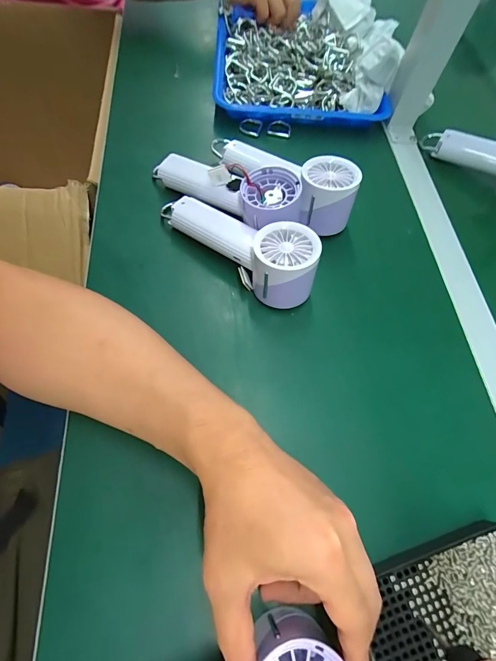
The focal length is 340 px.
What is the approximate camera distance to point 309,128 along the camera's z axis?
0.48 metres

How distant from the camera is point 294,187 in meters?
0.35

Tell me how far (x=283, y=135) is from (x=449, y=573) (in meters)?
0.51

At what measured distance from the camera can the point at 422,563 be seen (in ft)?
0.83

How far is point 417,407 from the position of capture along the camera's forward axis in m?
0.34

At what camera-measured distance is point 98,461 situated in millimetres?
275

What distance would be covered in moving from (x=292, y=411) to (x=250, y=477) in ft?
0.47

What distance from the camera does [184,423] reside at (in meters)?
0.22

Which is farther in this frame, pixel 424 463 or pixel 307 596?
pixel 424 463

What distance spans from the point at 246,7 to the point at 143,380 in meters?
0.63

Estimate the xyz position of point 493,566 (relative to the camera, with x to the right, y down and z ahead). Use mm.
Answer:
(182, 174, 249)

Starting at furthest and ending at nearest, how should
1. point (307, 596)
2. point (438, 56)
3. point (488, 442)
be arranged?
point (438, 56) → point (488, 442) → point (307, 596)

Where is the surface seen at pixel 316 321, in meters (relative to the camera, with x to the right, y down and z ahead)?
(0.070, -0.009, 0.345)

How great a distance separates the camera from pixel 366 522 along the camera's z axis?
32.8 centimetres

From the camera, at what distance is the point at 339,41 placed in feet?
1.69

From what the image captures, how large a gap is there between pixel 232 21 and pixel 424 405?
0.63 metres

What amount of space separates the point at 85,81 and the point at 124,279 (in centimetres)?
59.9

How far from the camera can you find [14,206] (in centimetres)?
41.4

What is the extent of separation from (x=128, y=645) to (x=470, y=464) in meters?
0.32

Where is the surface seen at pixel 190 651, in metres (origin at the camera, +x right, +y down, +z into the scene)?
(-0.041, 0.226, 0.237)

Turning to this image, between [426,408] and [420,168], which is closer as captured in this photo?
[426,408]

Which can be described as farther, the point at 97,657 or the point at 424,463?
the point at 424,463

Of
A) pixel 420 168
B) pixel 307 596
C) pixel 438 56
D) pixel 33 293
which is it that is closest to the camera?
pixel 307 596
